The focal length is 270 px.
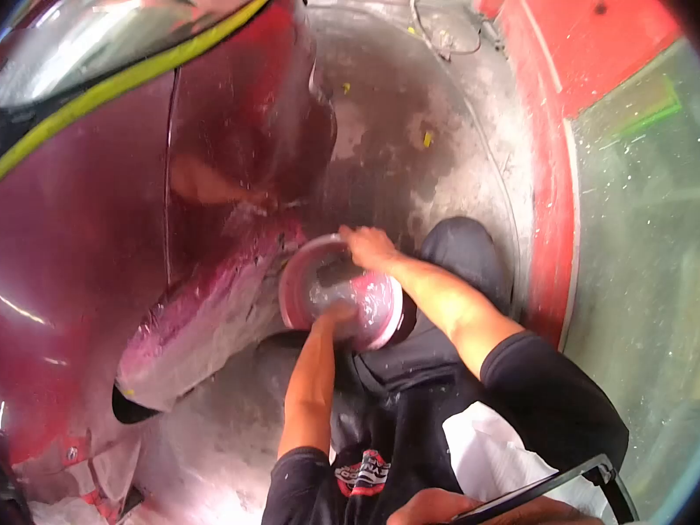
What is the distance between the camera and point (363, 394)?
18.42 inches

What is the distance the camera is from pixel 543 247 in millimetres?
610

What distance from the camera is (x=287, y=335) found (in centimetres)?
56.5

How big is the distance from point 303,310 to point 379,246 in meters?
0.272

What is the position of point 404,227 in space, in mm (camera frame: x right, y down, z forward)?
(157, -102, 766)

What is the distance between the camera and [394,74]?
0.795m

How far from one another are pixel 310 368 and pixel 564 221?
691mm

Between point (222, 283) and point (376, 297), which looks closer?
point (222, 283)

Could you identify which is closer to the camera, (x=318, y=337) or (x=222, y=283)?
(x=222, y=283)

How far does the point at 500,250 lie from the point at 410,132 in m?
0.463

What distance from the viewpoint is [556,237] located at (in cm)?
55.6

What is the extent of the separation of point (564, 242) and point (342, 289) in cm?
59.4

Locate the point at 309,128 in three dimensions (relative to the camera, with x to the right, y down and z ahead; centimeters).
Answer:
(-7.6, -25.7, 46.5)

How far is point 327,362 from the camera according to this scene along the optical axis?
18.20 inches

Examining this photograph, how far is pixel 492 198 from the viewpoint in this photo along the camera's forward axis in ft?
2.403

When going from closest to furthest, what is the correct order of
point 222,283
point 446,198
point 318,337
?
1. point 222,283
2. point 318,337
3. point 446,198

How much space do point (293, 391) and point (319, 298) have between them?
0.293 metres

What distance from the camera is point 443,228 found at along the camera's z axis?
46.5 centimetres

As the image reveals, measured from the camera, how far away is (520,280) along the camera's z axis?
27.81 inches

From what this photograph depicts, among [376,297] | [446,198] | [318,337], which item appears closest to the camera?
[318,337]

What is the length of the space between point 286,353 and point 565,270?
2.237 feet

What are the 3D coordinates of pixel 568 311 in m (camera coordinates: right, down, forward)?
(0.514, 0.112, 0.467)

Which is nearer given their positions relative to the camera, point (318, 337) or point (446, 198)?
point (318, 337)
